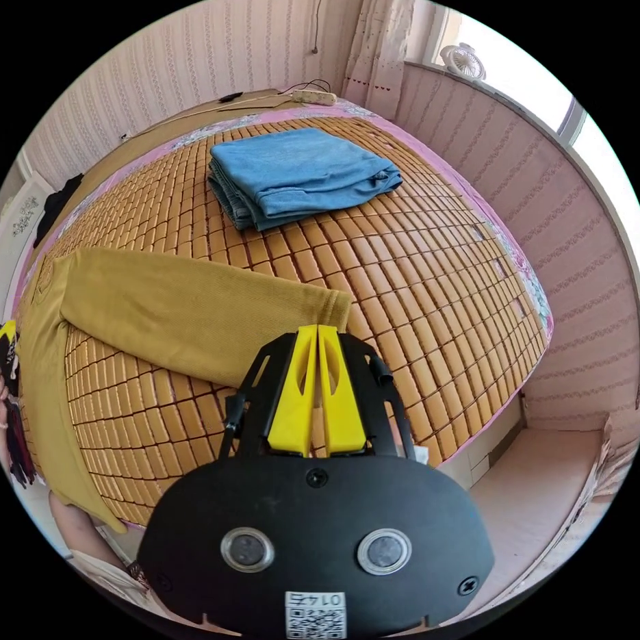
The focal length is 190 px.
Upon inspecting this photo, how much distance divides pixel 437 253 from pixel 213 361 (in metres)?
0.334

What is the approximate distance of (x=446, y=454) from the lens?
6.42 inches

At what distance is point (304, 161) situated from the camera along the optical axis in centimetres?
25.7

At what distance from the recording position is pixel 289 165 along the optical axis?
0.812 ft

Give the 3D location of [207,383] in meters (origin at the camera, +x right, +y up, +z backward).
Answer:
(-0.120, -0.067, -0.177)

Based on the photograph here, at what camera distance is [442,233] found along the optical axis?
10.79 inches

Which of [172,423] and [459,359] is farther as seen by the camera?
[459,359]

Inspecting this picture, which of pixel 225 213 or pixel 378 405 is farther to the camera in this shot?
pixel 225 213

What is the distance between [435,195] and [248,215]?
1.230ft

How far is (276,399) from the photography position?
71 mm

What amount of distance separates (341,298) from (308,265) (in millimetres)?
60

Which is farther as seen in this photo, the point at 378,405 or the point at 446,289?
the point at 446,289

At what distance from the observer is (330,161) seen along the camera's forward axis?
26.2cm

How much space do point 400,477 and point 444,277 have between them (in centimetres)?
27.6

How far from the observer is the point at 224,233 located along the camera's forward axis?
242 mm

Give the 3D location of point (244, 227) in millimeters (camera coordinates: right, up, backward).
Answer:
(-103, 127, -236)

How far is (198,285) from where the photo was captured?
0.659 ft

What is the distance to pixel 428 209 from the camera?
29.2 cm

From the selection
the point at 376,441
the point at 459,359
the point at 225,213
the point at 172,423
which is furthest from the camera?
the point at 225,213

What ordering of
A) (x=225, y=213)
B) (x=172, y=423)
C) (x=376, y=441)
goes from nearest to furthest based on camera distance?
(x=376, y=441) → (x=172, y=423) → (x=225, y=213)

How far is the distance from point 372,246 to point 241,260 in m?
0.173

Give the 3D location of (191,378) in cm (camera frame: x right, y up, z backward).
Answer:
(-14.1, -6.2, -17.7)

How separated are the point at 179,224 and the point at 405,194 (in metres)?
0.405
